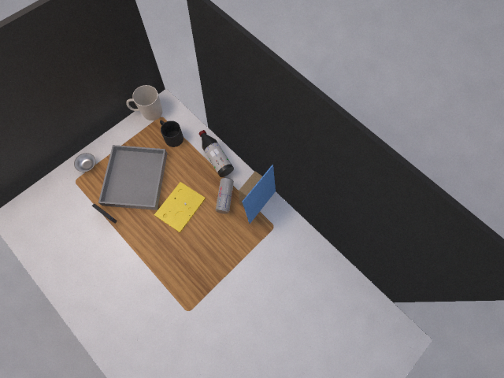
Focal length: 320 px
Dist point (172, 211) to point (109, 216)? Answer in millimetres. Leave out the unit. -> 226
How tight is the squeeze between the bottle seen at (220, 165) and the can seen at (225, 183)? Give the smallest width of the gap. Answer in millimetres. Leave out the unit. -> 13
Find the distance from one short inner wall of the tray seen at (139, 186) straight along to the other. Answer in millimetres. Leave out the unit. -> 233
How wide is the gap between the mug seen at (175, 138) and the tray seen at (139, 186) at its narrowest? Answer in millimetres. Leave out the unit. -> 33
